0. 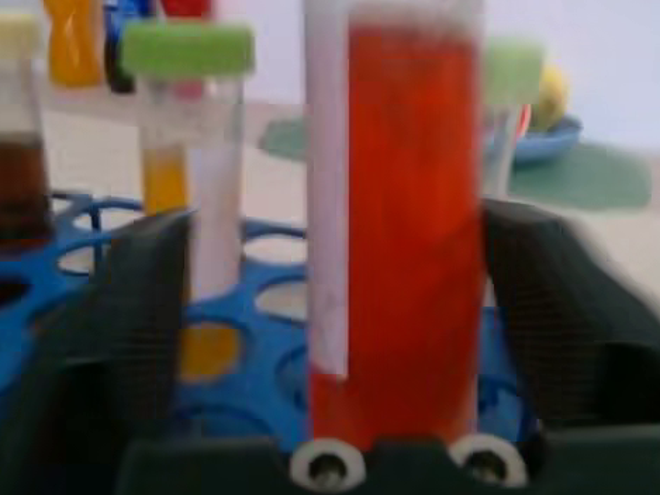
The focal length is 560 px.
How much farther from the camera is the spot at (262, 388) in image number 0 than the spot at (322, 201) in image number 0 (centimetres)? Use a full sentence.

Relative to the spot at (322, 201) in image number 0, the spot at (262, 388) in image number 0 is further back by 4.0 cm.

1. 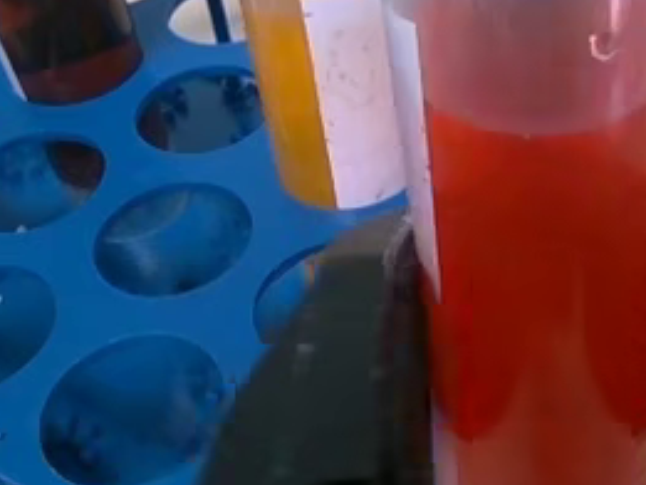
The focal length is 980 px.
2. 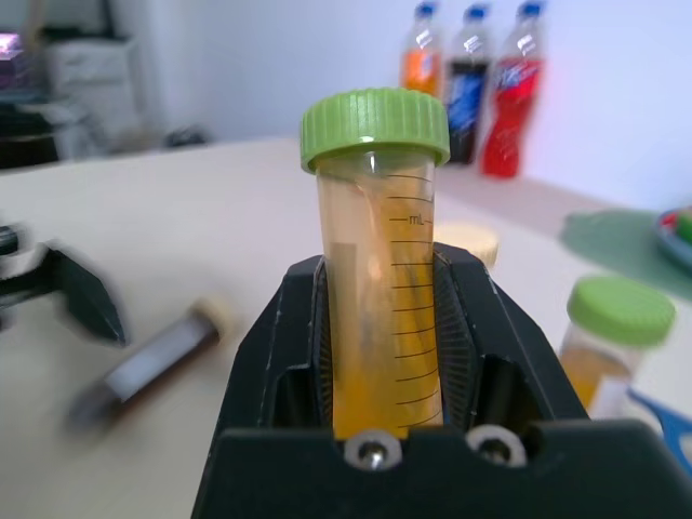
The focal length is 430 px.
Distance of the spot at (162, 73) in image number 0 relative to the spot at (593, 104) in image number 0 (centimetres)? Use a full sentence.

The segment joining the spot at (593, 104) in image number 0 and the spot at (162, 73) in image number 0 has a length of 52.9 cm.

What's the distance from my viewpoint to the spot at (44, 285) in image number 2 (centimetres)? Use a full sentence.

The spot at (44, 285) in image number 2 lies at roughly 20.3 cm from the camera.

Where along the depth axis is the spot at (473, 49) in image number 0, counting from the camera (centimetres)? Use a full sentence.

The spot at (473, 49) in image number 0 has a depth from the camera of 8.0 cm.

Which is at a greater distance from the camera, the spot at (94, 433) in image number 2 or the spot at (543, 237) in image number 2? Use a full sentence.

Between the spot at (543, 237) in image number 2 and the spot at (94, 433) in image number 2, the one that lies farther from the camera is the spot at (543, 237) in image number 2.

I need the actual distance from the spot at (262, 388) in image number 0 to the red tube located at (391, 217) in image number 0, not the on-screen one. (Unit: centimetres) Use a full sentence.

The spot at (262, 388) in image number 0 and the red tube located at (391, 217) in image number 0 sit about 6.1 cm from each other.

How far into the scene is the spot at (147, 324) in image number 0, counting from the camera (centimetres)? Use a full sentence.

The spot at (147, 324) in image number 0 lies at roughly 7.6 cm from the camera.

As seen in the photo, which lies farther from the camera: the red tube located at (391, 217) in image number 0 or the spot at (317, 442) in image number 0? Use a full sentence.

Of the red tube located at (391, 217) in image number 0 and the spot at (317, 442) in image number 0, the more remote from the camera is the red tube located at (391, 217) in image number 0.

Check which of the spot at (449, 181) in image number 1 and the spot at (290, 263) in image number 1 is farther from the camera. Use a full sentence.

As for the spot at (449, 181) in image number 1 and the spot at (290, 263) in image number 1, the farther away is the spot at (290, 263) in image number 1.

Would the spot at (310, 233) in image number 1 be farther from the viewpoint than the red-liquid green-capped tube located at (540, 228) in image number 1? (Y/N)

Y

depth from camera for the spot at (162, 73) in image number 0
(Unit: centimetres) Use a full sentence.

The spot at (162, 73) in image number 0 has a depth from the camera of 12.8 cm.

